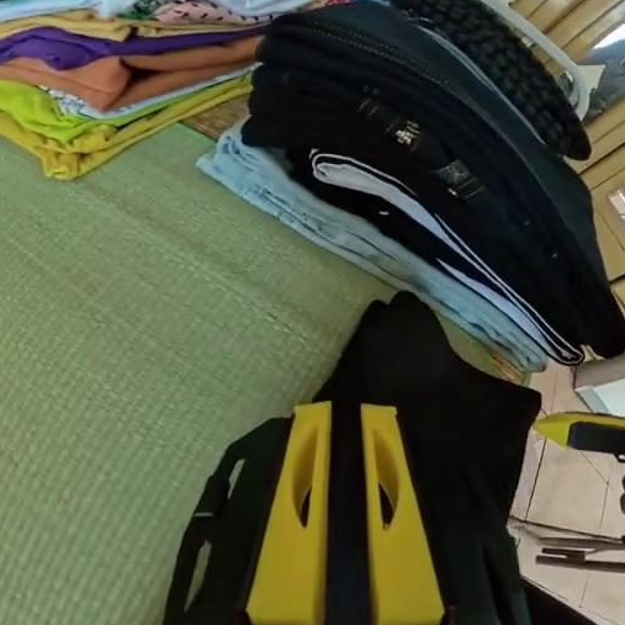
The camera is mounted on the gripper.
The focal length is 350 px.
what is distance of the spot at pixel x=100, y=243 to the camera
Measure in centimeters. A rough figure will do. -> 33 centimeters, roughly.
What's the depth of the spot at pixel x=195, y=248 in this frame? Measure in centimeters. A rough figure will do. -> Around 36 centimeters.
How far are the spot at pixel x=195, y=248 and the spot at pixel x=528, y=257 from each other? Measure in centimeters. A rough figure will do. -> Around 34 centimeters.
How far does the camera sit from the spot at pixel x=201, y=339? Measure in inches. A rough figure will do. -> Approximately 13 inches.
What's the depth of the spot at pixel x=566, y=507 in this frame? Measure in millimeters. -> 1193 millimeters from the camera.
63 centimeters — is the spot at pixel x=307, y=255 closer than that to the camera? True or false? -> True
